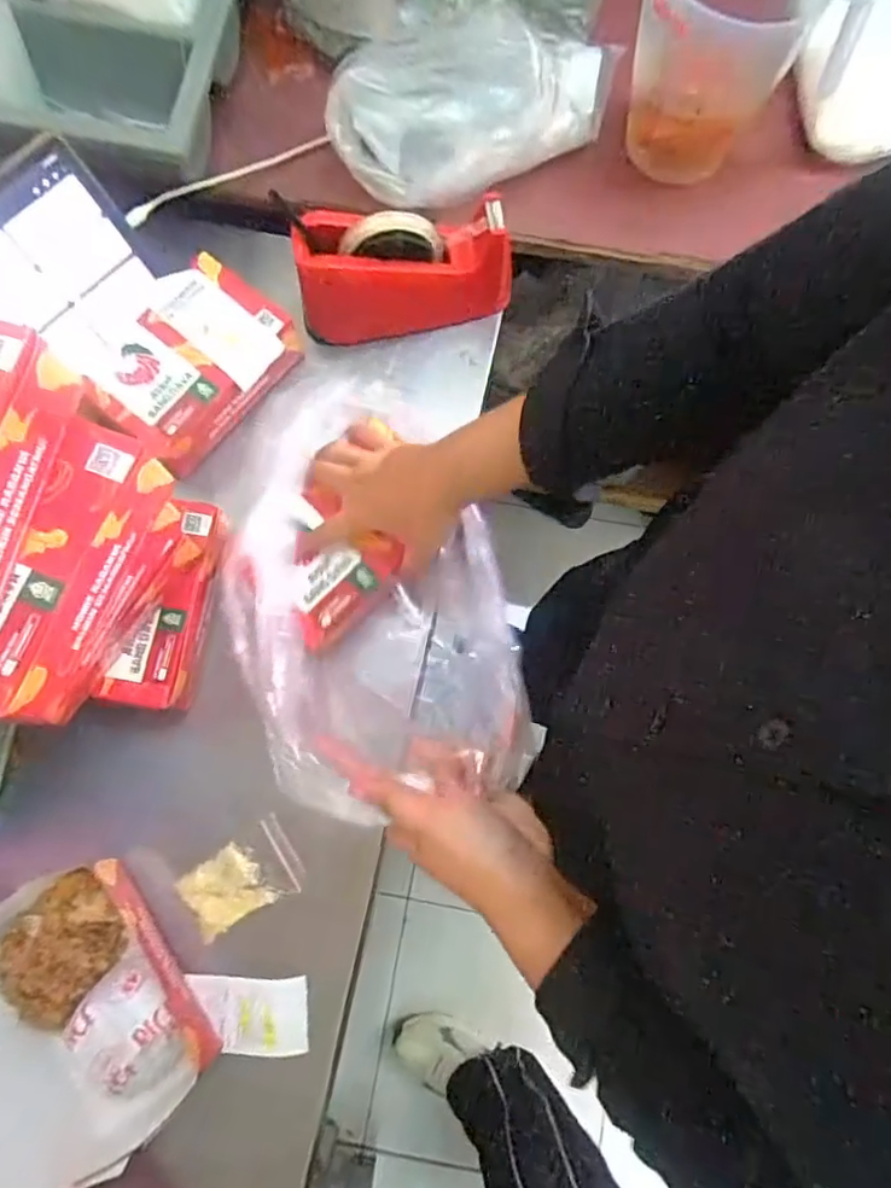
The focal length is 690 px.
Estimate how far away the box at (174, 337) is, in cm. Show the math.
Opposite edges: (236, 274), (99, 416)
Actual span: about 18.1 cm
Apparent span = sqrt((236 - 99)^2 + (416 - 274)^2) = 197 px
Depth = focal length * actual span / apparent span = 690 * 18.1 / 197 = 63.4 cm
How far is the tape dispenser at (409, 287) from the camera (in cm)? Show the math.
Opposite edges: (297, 281), (511, 261)
Actual span: about 19.9 cm
Apparent span = sqrt((511 - 297)^2 + (281 - 261)^2) = 215 px
Depth = focal length * actual span / apparent span = 690 * 19.9 / 215 = 63.9 cm
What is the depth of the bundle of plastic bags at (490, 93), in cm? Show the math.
Opposite edges: (347, 168), (619, 47)
Actual span: about 28.5 cm
Apparent span = sqrt((619 - 347)^2 + (168 - 47)^2) = 298 px
Depth = focal length * actual span / apparent span = 690 * 28.5 / 298 = 66.0 cm
